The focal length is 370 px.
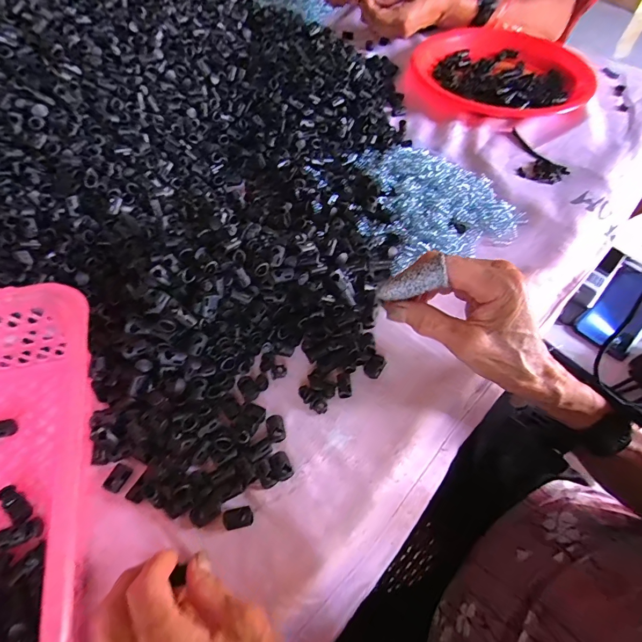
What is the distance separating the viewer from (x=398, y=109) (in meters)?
0.533

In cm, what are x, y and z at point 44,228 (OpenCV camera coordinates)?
(-26.8, -8.9, 36.2)

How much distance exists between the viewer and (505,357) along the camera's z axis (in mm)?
247

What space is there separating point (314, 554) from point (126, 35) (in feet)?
1.856

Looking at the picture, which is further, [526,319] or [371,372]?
[371,372]

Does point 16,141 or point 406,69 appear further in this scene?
point 406,69

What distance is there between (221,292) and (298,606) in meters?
0.230

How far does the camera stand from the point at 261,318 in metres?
0.319

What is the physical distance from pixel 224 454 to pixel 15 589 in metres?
0.144

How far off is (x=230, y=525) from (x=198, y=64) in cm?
51.4

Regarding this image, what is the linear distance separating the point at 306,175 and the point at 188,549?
0.380m

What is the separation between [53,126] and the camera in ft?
1.215

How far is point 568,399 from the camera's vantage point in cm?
27.0

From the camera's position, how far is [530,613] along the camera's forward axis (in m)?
0.277

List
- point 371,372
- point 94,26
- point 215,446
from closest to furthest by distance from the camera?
point 215,446 → point 371,372 → point 94,26

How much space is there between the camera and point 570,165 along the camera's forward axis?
1.524ft

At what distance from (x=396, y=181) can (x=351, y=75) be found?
203 millimetres

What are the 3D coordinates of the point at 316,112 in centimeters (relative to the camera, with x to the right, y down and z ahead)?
(-0.5, -26.2, 46.9)

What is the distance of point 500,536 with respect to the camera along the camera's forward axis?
0.369 metres

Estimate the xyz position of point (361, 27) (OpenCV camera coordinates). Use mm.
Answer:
(76, -548, 696)

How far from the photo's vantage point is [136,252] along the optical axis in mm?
343

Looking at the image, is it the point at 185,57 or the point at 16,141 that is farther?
the point at 185,57

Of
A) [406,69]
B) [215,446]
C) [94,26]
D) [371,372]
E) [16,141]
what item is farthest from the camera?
[406,69]
